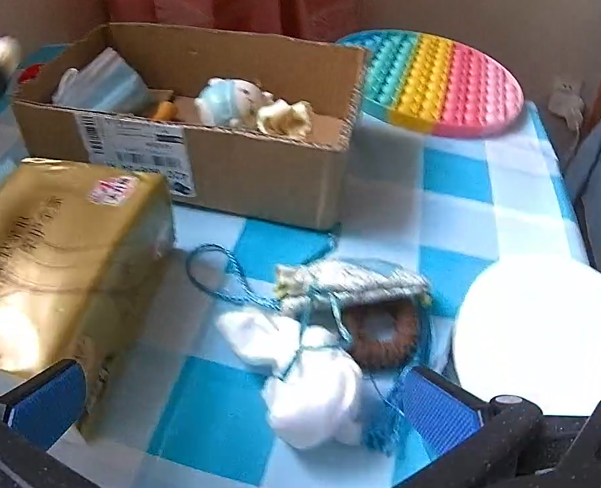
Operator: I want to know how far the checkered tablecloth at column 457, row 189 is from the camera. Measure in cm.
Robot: 35.2
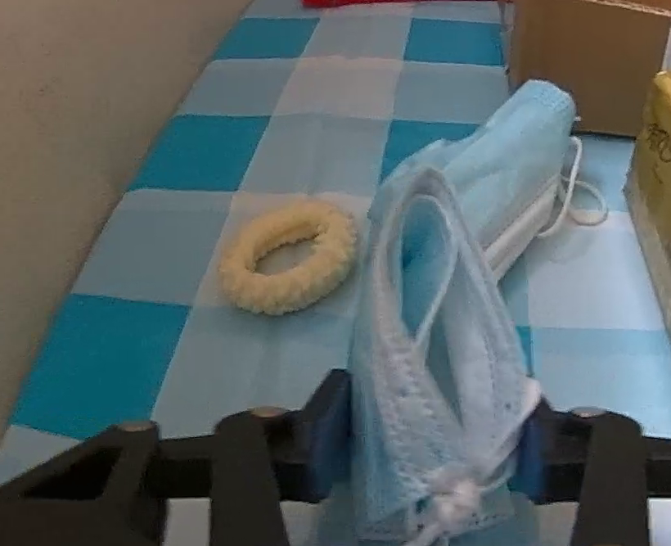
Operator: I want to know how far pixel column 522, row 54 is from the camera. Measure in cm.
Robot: 22.8
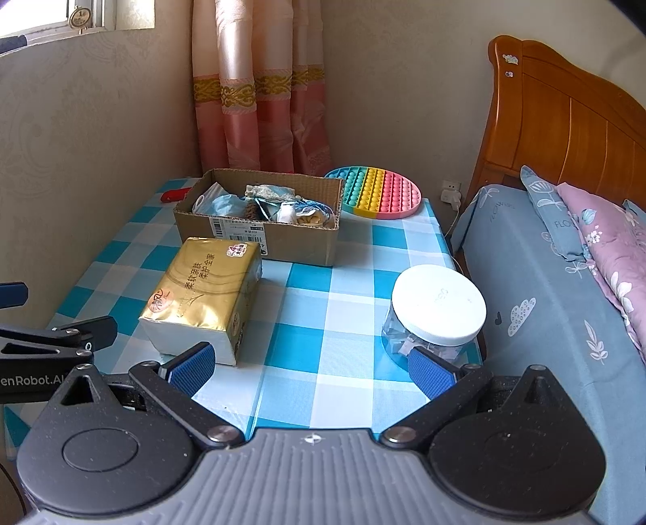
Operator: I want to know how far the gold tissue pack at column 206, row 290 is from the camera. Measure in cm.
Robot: 28.1
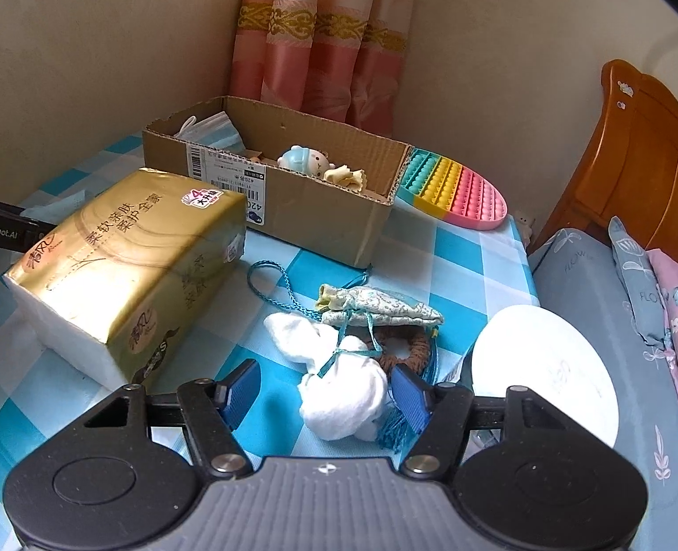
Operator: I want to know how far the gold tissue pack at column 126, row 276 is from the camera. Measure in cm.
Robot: 12.8
